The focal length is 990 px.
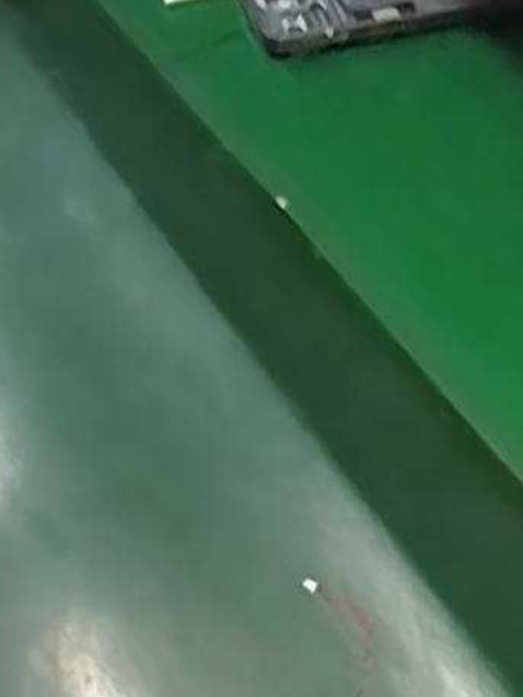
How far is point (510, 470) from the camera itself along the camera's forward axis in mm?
279

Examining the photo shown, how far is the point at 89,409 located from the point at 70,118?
132 millimetres

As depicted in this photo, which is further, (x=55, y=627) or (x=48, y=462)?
(x=48, y=462)

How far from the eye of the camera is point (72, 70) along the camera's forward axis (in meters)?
0.393

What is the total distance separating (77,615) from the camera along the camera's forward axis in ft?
0.883

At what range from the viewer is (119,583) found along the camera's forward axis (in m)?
0.274

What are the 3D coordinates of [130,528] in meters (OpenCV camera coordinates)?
(-0.038, 0.052, 0.284)

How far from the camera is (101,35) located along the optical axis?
409 millimetres

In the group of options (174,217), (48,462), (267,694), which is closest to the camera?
(267,694)

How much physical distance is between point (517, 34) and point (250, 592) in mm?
274

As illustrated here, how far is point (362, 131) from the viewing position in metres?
0.389

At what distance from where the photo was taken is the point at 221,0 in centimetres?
44.5

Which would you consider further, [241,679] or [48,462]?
[48,462]

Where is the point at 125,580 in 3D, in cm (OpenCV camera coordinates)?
(-3.8, 6.5, 27.5)

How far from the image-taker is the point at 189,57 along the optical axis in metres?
0.407

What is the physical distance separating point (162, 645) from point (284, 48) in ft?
0.847

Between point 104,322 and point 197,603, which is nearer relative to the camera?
point 197,603

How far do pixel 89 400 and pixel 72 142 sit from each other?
0.377 feet

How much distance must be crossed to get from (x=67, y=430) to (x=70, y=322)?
0.039m

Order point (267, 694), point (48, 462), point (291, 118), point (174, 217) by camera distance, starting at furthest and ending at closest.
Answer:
point (291, 118) > point (174, 217) > point (48, 462) > point (267, 694)

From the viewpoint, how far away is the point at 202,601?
269 mm

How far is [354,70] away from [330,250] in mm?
113

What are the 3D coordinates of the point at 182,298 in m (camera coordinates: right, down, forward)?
(-0.026, -0.017, 0.328)
